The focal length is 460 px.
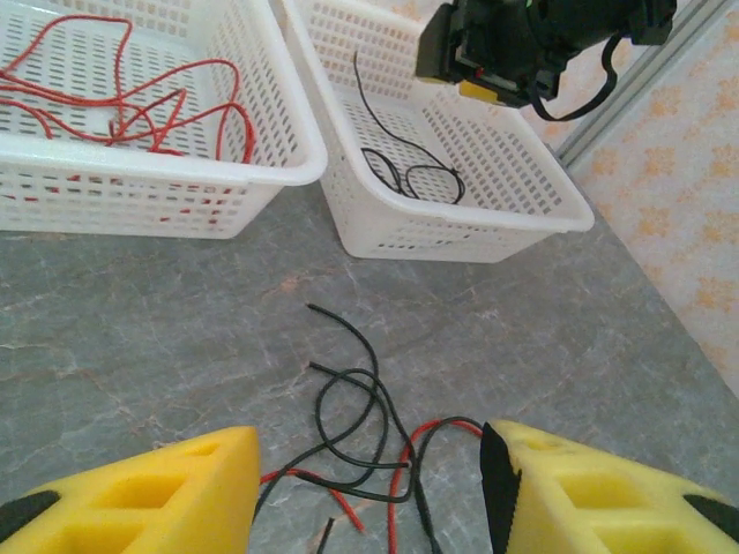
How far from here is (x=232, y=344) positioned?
0.310 m

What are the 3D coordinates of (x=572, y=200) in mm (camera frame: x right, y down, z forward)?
(208, -78, 451)

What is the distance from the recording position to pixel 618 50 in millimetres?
693

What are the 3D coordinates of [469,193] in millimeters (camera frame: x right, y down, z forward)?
(127, -102, 545)

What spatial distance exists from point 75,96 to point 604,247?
0.661 meters

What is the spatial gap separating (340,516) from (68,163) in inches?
9.54

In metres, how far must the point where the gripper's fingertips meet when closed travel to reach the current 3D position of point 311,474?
0.204

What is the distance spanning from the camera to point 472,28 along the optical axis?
0.332 m

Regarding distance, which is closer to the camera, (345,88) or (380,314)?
(380,314)

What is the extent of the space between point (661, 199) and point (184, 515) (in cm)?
82.9

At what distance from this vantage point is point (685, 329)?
2.002 ft

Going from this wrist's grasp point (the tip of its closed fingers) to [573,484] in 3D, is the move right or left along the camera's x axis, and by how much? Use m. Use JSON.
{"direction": "right", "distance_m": 0.032}

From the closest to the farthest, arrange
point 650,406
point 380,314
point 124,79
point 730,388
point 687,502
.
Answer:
1. point 687,502
2. point 380,314
3. point 124,79
4. point 650,406
5. point 730,388

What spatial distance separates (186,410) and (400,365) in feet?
0.535

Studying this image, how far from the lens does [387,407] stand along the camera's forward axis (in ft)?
1.092

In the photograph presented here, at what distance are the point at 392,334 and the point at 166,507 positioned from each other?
0.321m

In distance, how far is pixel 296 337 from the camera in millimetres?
336

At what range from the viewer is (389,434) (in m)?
0.321

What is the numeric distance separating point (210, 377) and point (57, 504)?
23.6 centimetres

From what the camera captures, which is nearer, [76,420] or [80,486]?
[80,486]

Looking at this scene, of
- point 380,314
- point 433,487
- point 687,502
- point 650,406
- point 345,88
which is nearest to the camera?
point 687,502

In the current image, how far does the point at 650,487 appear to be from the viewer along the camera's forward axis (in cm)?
6.4

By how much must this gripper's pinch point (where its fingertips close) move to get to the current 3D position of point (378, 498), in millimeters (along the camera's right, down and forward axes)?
(8, 103, 190)

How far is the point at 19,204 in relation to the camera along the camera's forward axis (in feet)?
0.844

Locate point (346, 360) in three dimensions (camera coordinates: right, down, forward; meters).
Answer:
(-0.013, 0.062, 0.342)

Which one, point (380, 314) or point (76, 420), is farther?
point (380, 314)

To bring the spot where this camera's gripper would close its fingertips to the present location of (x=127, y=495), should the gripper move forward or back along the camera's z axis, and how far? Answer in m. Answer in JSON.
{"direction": "back", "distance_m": 0.022}
